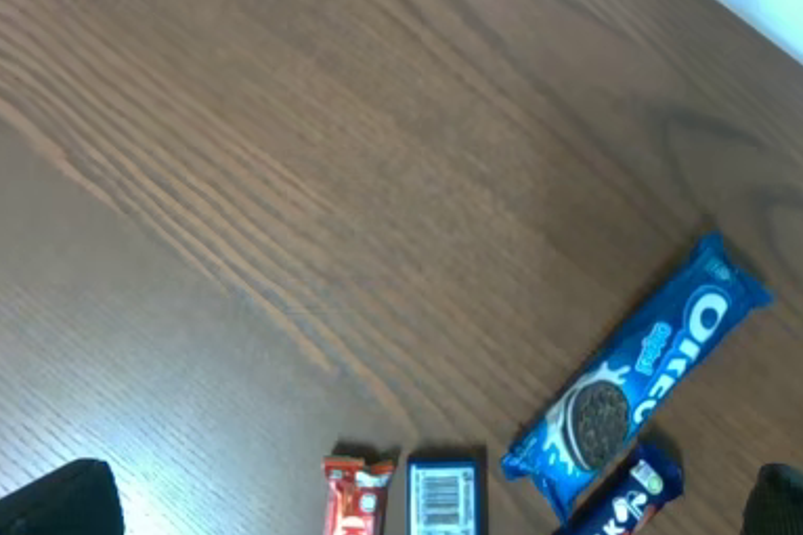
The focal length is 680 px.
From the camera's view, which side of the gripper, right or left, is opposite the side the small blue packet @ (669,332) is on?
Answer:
left
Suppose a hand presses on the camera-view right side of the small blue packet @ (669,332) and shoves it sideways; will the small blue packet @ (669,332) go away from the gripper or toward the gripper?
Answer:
toward the gripper
